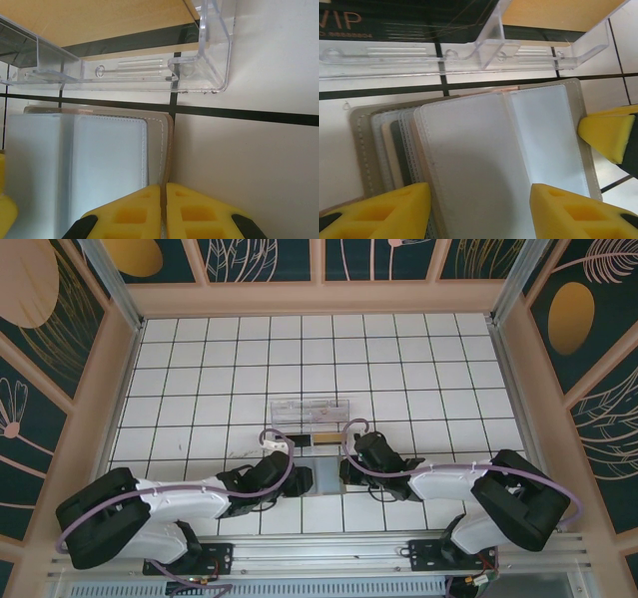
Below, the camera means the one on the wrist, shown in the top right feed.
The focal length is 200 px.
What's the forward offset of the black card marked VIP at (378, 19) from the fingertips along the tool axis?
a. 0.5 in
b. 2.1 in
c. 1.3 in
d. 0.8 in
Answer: c.
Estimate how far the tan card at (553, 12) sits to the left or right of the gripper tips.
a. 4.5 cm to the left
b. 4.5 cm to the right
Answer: b.
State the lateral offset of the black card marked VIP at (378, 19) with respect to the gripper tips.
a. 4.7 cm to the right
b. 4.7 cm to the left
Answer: b.
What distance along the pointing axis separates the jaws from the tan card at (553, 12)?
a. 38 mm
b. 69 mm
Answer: b.
